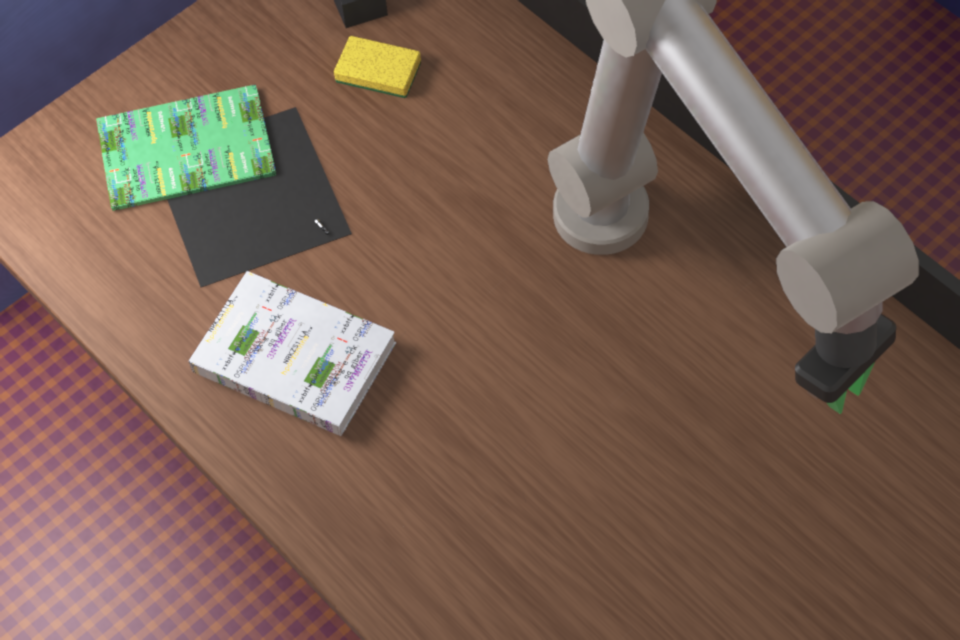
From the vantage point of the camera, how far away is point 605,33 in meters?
2.099

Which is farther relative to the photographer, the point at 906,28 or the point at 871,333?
the point at 906,28

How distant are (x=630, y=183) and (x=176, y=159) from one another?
689mm

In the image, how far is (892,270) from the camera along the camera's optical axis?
6.317 ft

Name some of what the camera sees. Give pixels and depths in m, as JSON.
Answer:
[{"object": "book", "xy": [184, 147], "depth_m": 2.670}]

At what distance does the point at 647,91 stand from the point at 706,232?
1.319 feet

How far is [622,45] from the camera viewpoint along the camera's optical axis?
207.4cm

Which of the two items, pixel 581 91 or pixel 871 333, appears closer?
pixel 871 333

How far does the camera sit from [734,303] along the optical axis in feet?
8.232

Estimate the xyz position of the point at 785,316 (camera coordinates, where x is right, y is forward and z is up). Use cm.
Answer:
(42.6, 249.5, 0.5)

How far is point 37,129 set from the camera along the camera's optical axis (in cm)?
271.2

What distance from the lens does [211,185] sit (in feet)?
8.641

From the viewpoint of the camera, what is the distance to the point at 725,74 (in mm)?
1998

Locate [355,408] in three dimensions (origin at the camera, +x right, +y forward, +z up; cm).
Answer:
(-17.0, 244.6, -12.1)

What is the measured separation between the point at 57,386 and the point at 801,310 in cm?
163.6

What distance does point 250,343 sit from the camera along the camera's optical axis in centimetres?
247.1

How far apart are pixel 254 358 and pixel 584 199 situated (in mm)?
502

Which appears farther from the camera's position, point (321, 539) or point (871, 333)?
point (321, 539)
